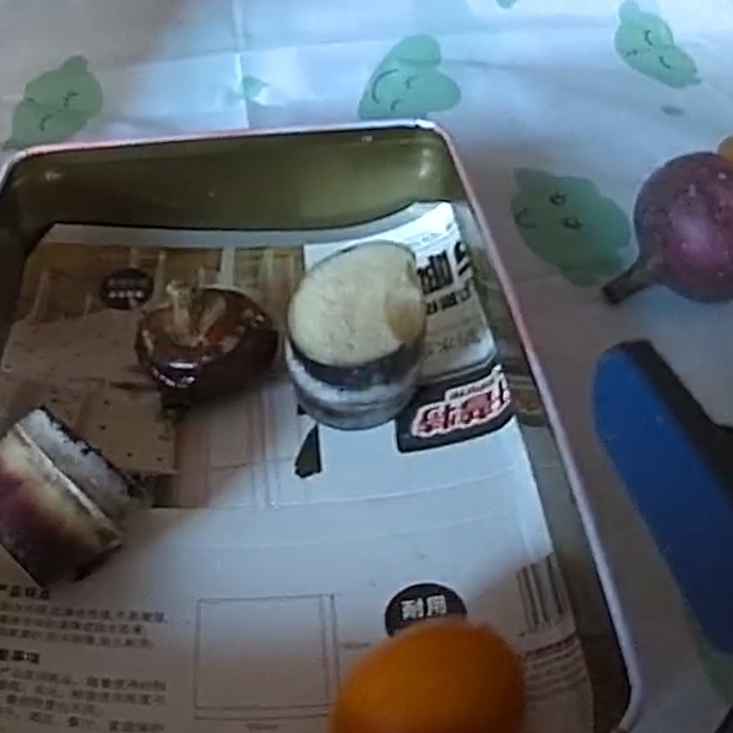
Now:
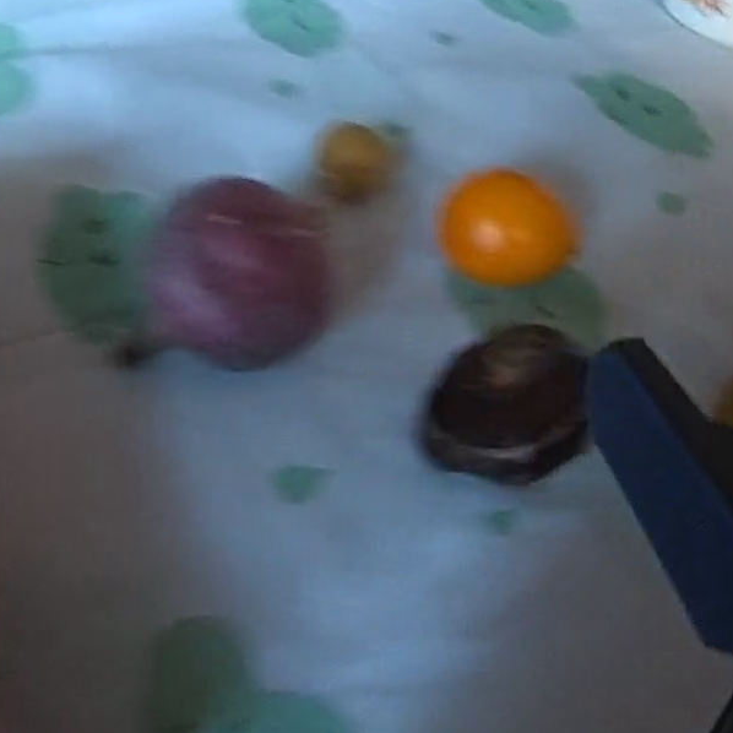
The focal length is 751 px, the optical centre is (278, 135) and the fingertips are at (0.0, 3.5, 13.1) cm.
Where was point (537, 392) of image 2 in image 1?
out of view
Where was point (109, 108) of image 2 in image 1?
[533, 113]
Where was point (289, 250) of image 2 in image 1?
out of view
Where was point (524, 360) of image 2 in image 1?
out of view
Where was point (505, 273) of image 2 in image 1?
out of view
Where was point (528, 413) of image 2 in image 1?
out of view
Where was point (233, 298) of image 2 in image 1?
out of view
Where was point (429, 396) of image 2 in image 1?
out of view
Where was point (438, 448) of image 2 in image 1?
out of view
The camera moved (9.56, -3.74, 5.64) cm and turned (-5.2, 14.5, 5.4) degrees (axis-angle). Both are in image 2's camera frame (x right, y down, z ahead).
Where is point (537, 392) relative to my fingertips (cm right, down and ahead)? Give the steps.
In image 1: out of view, so can't triangulate
Depth by eye ≈ 15.3 cm
Right of the camera ≈ 5.8 cm
Down from the camera ≈ 5.7 cm
From the fingertips = (right, down, depth) - fingertips = (5.8, 5.7, 15.3) - (0.0, 3.5, 13.1) = (5.8, 2.2, 2.2) cm
Between the fingers? no
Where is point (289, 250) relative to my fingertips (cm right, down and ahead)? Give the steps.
In image 1: out of view, so can't triangulate
Depth by eye ≈ 17.6 cm
Right of the camera = (x - centre x) * depth / focal length = (289 - 278) * 17.6 / 751 = 0.3 cm
Down from the camera = (y - centre y) * depth / focal length = (250 - 135) * 17.6 / 751 = 2.7 cm
From the fingertips = (right, down, depth) - fingertips = (0.3, 2.7, 17.6) - (0.0, 3.5, 13.1) = (0.3, -0.8, 4.5) cm
Between the fingers? no
